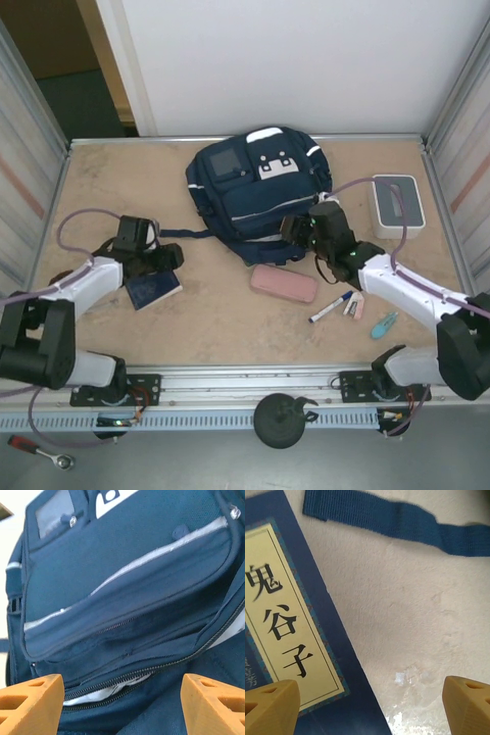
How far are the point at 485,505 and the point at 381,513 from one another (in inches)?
3.76

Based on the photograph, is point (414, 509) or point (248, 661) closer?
point (248, 661)

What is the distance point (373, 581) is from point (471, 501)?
10.8 cm

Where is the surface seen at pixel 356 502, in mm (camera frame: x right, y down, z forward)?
(-7, -71, 132)

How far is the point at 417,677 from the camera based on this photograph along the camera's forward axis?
14.3cm

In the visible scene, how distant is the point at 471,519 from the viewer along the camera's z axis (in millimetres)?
162

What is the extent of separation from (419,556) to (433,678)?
0.288 feet

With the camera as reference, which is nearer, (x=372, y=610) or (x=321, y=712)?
(x=321, y=712)

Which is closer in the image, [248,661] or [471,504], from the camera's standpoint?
[248,661]

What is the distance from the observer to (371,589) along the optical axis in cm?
13.5

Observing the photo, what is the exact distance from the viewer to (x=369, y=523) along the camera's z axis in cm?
13.5

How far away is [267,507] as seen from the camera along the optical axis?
106 millimetres

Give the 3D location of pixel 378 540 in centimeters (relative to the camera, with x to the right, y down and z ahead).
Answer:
(0.8, -4.8, 13.8)

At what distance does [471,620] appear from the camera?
16.0 cm

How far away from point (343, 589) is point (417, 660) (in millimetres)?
70

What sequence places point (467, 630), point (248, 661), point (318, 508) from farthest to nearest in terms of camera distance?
point (467, 630) > point (318, 508) > point (248, 661)

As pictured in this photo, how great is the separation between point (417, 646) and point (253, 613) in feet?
0.338

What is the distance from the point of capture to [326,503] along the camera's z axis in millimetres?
127

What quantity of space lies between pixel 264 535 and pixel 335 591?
0.156ft

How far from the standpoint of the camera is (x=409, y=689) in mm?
141

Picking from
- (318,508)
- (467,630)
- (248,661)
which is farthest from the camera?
(467,630)

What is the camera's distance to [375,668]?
13.4cm

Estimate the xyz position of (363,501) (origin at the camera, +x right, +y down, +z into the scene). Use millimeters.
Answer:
(-2, -72, 133)
